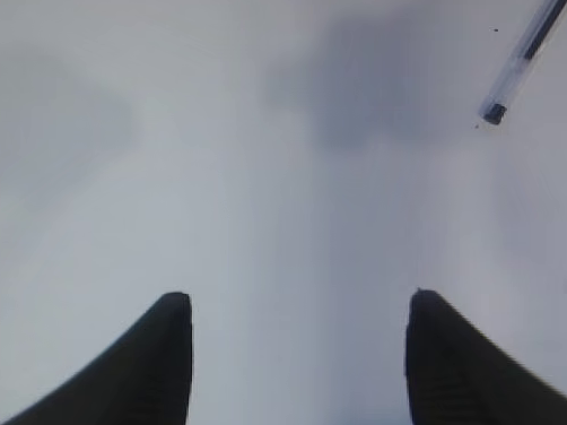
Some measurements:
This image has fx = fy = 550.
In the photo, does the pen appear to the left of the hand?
No.
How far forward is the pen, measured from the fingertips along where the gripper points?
194 mm.
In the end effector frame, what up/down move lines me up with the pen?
22 mm up.
